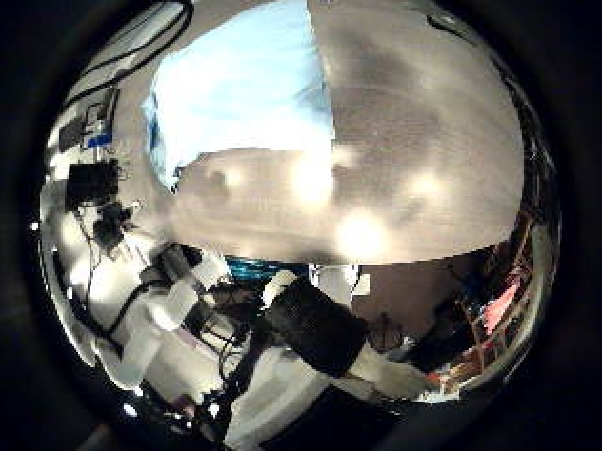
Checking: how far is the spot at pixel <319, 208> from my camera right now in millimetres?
251
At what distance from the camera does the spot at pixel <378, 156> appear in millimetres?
193
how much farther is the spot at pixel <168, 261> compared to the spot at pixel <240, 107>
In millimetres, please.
977
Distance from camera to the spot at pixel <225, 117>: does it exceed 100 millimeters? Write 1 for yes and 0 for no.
1
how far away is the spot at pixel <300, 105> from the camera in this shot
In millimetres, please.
183
